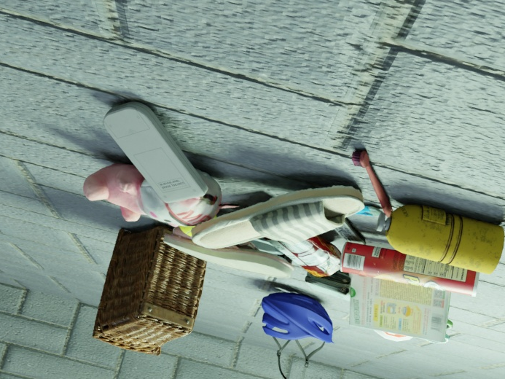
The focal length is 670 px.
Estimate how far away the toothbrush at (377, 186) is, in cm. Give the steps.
Opposite edges: (355, 148), (389, 217)
Real size parallel to the image plane ~ 10.0 cm
Apparent size = sqrt((389 - 355)**2 + (217 - 148)**2) = 77 px
Depth = focal length * real size / apparent size = 670 * 10.0 / 77 = 87.0 cm
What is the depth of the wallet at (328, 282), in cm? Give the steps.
Opposite edges: (305, 275), (350, 291)
Real size parallel to the image plane ~ 9.7 cm
Apparent size = sqrt((350 - 305)**2 + (291 - 275)**2) = 48 px
Depth = focal length * real size / apparent size = 670 * 9.7 / 48 = 135.4 cm
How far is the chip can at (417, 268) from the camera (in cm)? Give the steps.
Opposite edges: (342, 256), (476, 280)
Real size parallel to the image plane ~ 21.8 cm
Apparent size = sqrt((476 - 342)**2 + (280 - 256)**2) = 136 px
Depth = focal length * real size / apparent size = 670 * 21.8 / 136 = 107.4 cm
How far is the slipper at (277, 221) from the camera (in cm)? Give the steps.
Opposite edges: (192, 241), (363, 198)
Real size parallel to the image plane ~ 25.3 cm
Apparent size = sqrt((363 - 192)**2 + (241 - 198)**2) = 176 px
Depth = focal length * real size / apparent size = 670 * 25.3 / 176 = 96.3 cm
